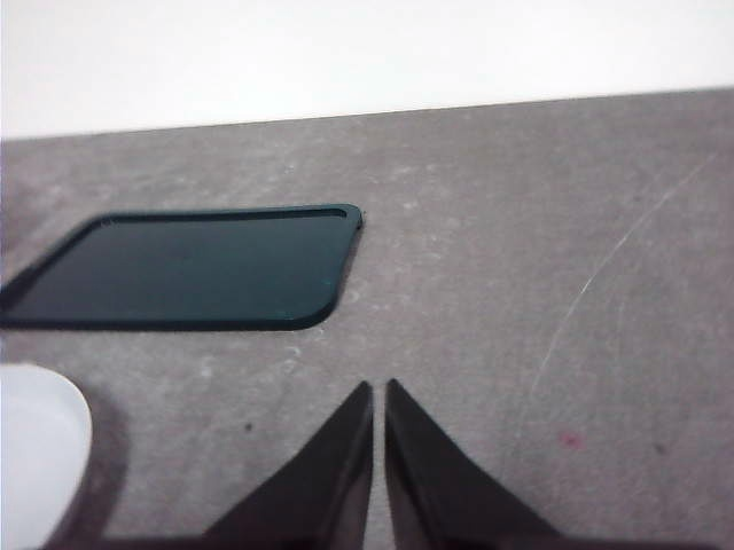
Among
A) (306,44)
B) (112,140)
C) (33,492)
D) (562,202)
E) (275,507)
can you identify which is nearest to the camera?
(275,507)

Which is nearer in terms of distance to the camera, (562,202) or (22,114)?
(562,202)

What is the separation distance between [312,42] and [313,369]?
49.6cm

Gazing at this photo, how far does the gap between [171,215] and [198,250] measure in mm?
82

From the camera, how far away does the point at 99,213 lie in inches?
20.31

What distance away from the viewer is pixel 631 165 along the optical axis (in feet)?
1.540

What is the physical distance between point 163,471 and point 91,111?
2.147 ft

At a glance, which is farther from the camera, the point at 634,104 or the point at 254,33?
the point at 254,33

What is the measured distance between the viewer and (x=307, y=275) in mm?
373

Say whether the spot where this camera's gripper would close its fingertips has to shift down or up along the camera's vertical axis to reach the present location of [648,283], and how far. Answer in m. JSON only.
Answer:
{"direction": "up", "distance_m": 0.023}

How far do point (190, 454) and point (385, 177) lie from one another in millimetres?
331

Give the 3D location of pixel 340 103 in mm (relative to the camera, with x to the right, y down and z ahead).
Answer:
(-48, -226, 688)

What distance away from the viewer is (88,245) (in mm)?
454

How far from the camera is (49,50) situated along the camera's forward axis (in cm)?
69.4

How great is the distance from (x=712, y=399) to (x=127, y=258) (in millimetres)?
414

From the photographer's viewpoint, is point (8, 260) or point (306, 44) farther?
point (306, 44)

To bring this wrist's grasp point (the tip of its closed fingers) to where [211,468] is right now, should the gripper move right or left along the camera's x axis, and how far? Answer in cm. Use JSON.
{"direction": "left", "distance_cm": 8.0}

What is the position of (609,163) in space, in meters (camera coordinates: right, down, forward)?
(0.215, -0.102, 0.479)

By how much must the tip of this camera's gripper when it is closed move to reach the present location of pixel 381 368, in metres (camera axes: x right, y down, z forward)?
(0.002, 0.024, 0.169)

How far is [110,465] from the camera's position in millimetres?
258

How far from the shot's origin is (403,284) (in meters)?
0.357

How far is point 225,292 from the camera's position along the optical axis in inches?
14.45

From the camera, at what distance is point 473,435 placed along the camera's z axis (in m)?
0.248

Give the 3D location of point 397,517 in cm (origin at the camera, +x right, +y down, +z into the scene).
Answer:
(0.4, 5.0, 10.6)

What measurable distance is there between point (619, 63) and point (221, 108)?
511 mm

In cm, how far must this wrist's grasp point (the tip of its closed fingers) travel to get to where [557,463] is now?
14.5

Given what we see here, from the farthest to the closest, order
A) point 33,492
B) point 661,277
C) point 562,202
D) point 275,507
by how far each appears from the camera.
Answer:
point 562,202
point 661,277
point 33,492
point 275,507
